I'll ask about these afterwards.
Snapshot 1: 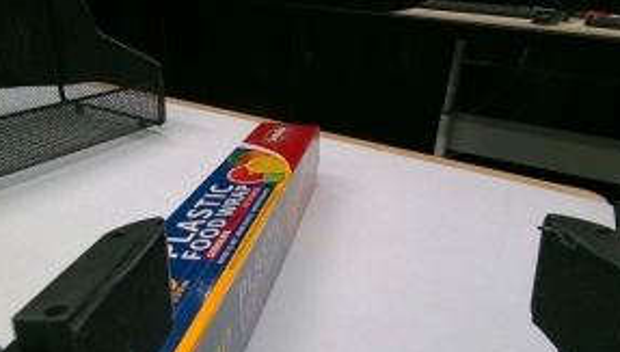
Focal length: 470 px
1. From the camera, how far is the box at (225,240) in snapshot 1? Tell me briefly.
The depth is 0.231 m.
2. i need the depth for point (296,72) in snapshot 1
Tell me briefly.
It's 1.842 m away.
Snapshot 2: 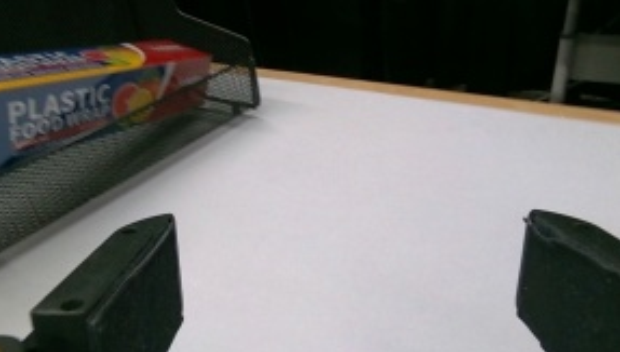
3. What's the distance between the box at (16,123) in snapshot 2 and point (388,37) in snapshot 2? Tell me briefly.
1.575 m
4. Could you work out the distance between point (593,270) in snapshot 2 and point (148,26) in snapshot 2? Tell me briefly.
Best guess: 0.532 m.
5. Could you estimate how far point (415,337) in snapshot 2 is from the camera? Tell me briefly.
About 0.224 m.
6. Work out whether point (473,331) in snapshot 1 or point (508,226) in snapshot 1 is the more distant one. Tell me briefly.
Point (508,226) in snapshot 1 is further.
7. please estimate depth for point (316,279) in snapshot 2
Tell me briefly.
Depth: 0.266 m.
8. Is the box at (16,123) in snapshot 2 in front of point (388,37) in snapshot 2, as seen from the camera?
Yep
